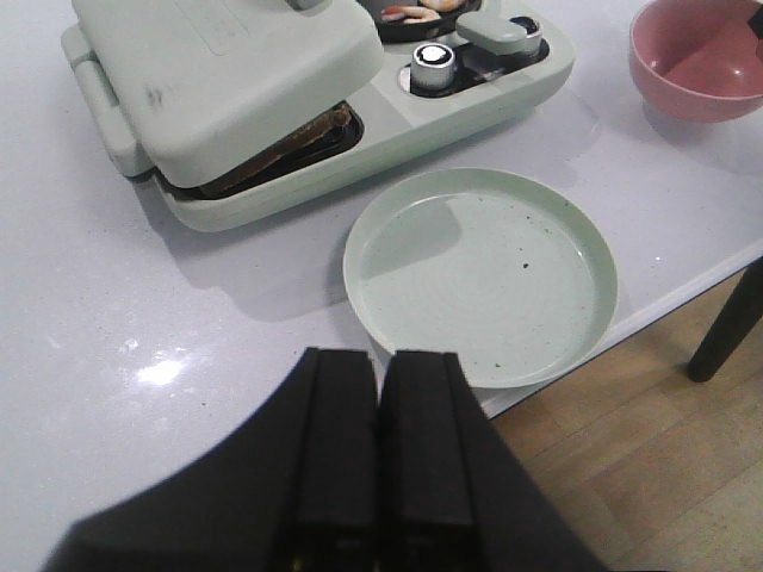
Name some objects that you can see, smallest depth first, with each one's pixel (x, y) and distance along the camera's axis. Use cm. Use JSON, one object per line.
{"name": "light green plate", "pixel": [500, 271], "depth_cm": 41.3}
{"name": "black pan", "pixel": [388, 31], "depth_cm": 47.8}
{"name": "pink bowl", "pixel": [690, 60], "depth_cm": 52.6}

